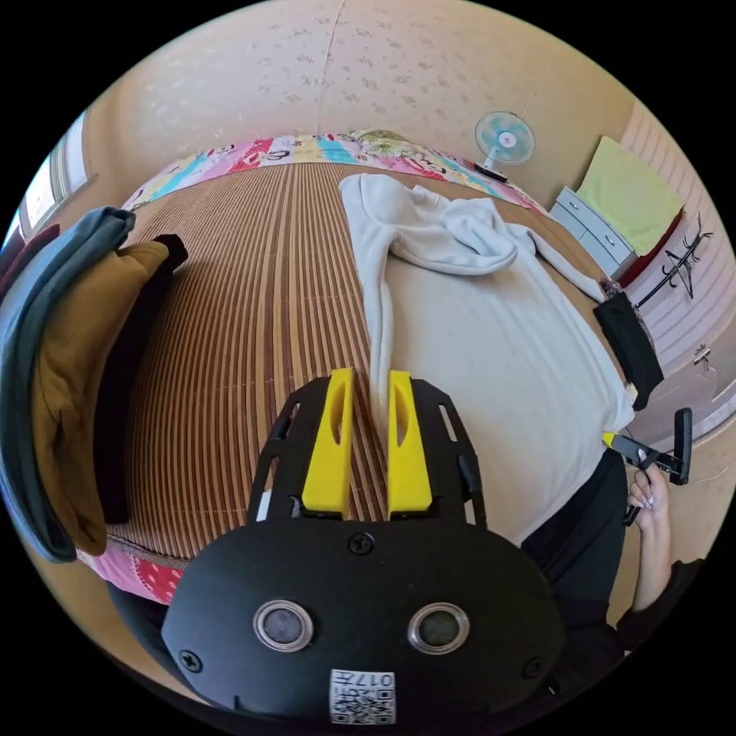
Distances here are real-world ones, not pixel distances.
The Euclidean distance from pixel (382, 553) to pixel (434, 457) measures 4.1 centimeters.
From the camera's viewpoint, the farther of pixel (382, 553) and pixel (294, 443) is pixel (294, 443).
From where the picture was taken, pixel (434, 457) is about 7.5 centimeters away.
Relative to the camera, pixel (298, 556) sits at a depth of 4.2 centimeters.
